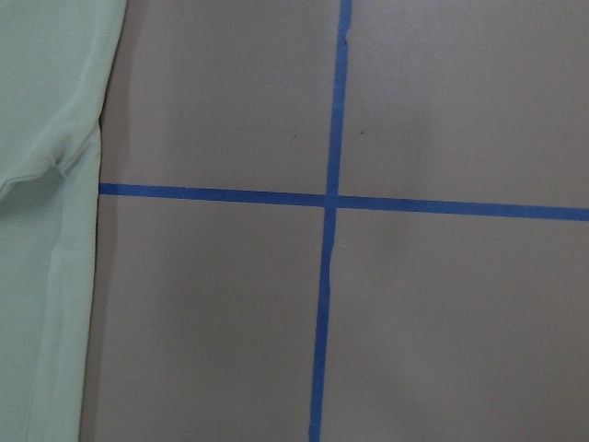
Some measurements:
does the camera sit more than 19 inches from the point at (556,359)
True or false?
false
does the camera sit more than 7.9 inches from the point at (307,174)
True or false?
true
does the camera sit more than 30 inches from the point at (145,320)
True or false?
false
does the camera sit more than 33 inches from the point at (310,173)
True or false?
false
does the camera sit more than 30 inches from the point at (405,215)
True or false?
false
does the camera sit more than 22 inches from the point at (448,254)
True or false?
false
